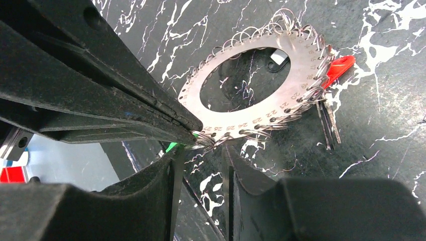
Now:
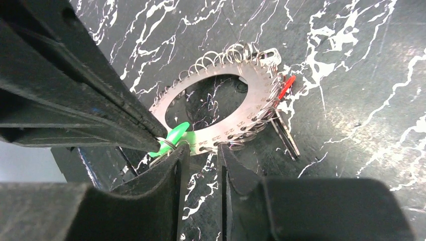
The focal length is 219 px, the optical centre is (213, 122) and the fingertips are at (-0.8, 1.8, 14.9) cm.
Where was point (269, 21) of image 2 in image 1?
out of view
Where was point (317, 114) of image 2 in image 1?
[369, 107]
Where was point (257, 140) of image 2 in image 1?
[297, 133]
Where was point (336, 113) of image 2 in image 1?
[394, 107]
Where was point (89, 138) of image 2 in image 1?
[127, 133]
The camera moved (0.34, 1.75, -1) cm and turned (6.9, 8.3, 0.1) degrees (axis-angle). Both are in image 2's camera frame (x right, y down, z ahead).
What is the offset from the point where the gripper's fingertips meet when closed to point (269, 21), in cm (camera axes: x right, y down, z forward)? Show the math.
In image 1: out of view, so can't triangulate
Depth ≈ 23.9 cm
Right of the camera = (x - centre x) · depth / focal length = (269 - 213) · 23.9 / 219 = 6.1 cm
Down from the camera = (y - centre y) · depth / focal length = (21 - 122) · 23.9 / 219 = -11.0 cm
From the fingertips = (right, down, depth) - fingertips = (6.1, -11.0, 23.9) - (-0.8, 1.8, 14.9) = (6.9, -12.8, 9.0) cm
If I closed now, would that point be between the fingertips? no
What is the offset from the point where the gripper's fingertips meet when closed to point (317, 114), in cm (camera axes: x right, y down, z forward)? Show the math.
In image 1: (369, 107)
Lens distortion: small
With the camera's turn undone = (369, 107) rotated by (-6.9, -8.3, -0.1) degrees = (325, 133)
Parallax in y = 133 - 114 = 19 px
Pixels from centre = 133 - 122 = 11 px
Depth = (focal length · move down - pixels from centre · move ahead) / parallax = (219 · 1.75 - 11 · (-1)) / 19 = (383.25 - (-11)) / 19 = 394.25 / 19 = 20.8 cm
Right of the camera ≈ 10.0 cm
Down from the camera ≈ -0.8 cm
From the fingertips = (right, down, depth) - fingertips = (10.0, -0.8, 20.8) - (-0.8, 1.8, 14.9) = (10.8, -2.6, 5.9) cm
If I closed now, would that point be between the fingertips? no
